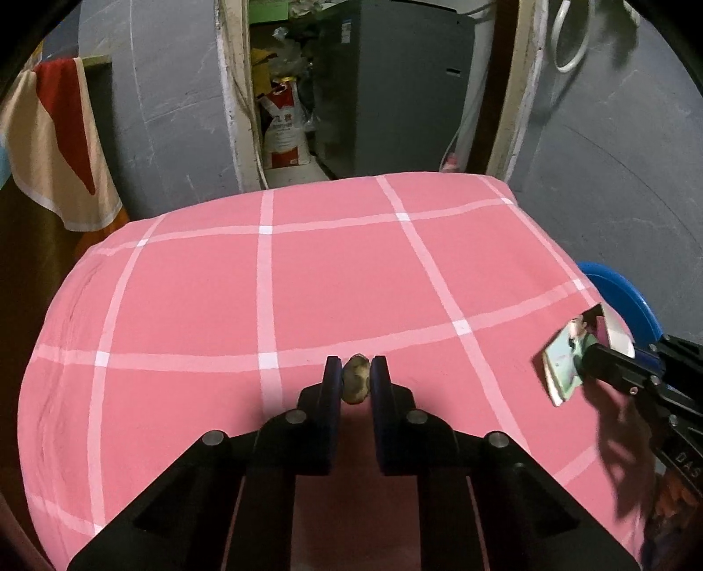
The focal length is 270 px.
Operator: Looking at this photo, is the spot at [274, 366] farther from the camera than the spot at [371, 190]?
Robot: No.
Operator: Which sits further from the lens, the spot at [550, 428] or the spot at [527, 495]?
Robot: The spot at [550, 428].
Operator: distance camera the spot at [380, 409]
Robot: 3.3 inches.
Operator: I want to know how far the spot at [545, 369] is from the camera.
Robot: 4.7 inches.
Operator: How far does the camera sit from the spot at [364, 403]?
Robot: 4.5 inches.
